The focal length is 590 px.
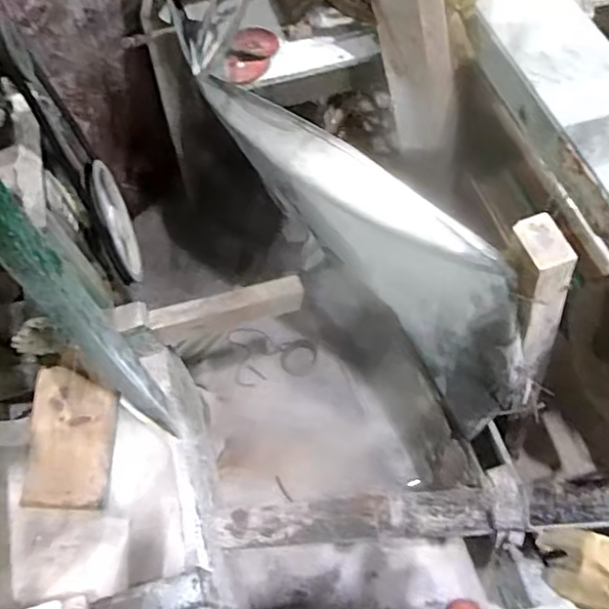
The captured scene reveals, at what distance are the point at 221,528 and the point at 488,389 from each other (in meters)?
0.51

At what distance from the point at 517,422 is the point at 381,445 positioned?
339 millimetres

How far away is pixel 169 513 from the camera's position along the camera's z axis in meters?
0.92

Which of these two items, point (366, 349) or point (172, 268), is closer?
point (366, 349)

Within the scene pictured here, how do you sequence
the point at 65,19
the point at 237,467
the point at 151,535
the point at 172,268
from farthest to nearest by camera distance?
the point at 172,268 → the point at 237,467 → the point at 65,19 → the point at 151,535

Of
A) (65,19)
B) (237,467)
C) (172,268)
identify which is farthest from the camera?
(172,268)

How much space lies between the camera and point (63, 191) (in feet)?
3.01

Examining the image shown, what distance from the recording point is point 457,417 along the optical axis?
110.4 centimetres

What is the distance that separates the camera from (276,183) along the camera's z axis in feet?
3.87

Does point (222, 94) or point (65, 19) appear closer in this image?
point (222, 94)

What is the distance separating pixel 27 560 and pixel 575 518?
0.83 metres

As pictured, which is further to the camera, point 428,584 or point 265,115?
point 428,584

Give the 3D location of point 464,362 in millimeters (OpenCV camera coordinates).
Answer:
(272, 97, 988)

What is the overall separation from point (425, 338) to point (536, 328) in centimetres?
35.2

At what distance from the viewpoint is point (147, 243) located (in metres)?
1.67

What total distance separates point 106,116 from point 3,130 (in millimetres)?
507

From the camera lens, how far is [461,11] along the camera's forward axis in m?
0.90

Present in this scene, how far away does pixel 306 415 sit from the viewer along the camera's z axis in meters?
1.41

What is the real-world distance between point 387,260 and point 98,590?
2.304ft

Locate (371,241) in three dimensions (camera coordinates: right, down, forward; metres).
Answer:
(0.127, -0.119, 1.095)

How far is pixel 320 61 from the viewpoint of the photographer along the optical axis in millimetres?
964

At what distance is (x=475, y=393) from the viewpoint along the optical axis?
3.397 feet

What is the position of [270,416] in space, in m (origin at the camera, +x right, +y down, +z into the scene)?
(-0.079, 0.265, 1.415)
